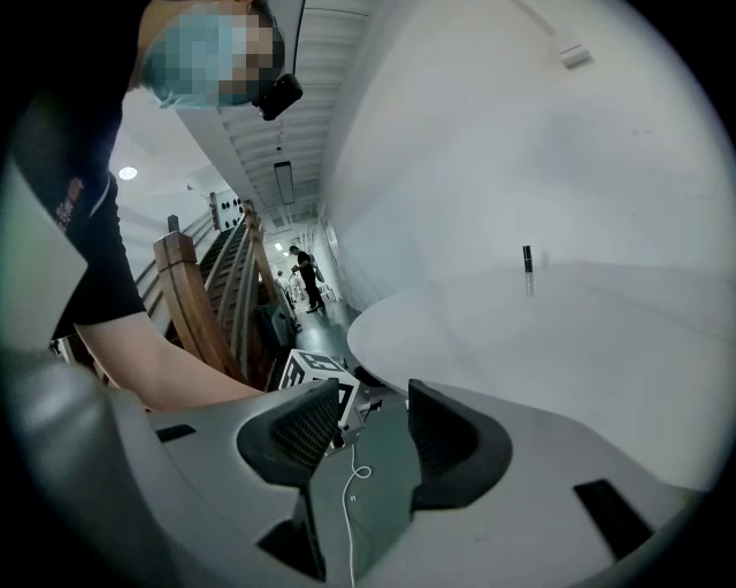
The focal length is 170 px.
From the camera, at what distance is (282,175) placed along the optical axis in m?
1.828

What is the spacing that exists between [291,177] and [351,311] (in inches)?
94.28

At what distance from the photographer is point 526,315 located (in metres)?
0.223

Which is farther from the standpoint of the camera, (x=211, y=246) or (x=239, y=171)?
(x=211, y=246)

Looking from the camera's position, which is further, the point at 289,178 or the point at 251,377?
the point at 289,178

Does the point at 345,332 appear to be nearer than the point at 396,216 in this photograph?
No

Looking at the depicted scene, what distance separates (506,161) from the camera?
39.5 centimetres

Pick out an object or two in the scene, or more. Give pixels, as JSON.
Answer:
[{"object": "wooden staircase", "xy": [194, 300]}]

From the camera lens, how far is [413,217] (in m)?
0.961

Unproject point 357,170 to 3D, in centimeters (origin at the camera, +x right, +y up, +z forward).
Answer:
(-12.0, 112.9, 137.9)

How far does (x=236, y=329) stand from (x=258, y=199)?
2.580 meters

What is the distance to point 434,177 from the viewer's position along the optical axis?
70.6 centimetres

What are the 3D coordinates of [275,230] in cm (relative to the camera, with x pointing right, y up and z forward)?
(-233.3, 157.4, 380.7)

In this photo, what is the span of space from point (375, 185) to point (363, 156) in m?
0.295

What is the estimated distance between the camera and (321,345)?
2.191 meters

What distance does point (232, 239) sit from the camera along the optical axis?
1402 mm

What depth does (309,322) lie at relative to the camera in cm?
331.7

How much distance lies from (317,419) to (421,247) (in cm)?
103.0
